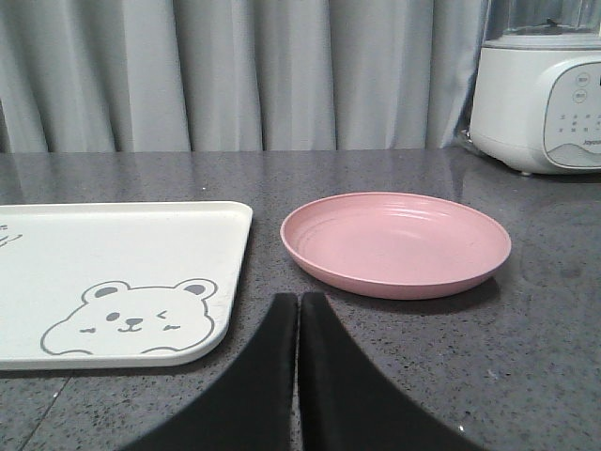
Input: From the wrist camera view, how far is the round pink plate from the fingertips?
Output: 326mm
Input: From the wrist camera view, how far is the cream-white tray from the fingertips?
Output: 305mm
